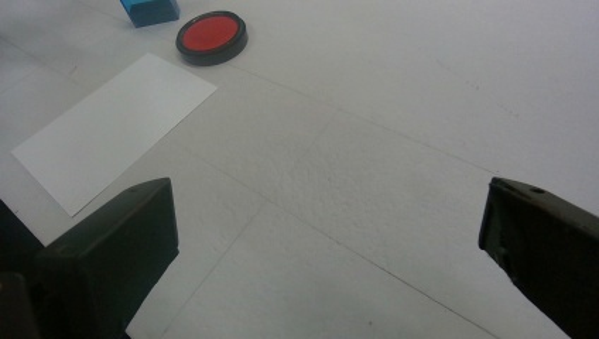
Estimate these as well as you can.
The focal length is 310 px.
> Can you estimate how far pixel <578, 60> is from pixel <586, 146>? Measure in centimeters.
About 8.7 cm apart.
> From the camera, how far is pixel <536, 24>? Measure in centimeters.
Approximately 26.7 cm.
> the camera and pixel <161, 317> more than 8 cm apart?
yes
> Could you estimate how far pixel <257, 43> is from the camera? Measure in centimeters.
It's roughly 29.8 cm from the lens.
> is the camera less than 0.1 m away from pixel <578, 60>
no
